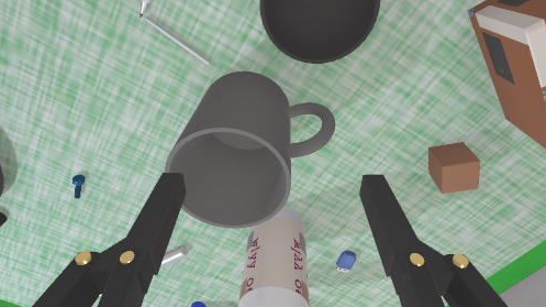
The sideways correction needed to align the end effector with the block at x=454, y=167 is 16.2cm right.
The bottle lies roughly 15.9cm from the fingertips.
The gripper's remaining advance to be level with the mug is 11.5cm.
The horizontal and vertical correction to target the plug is 8.6cm right and 23.2cm down.
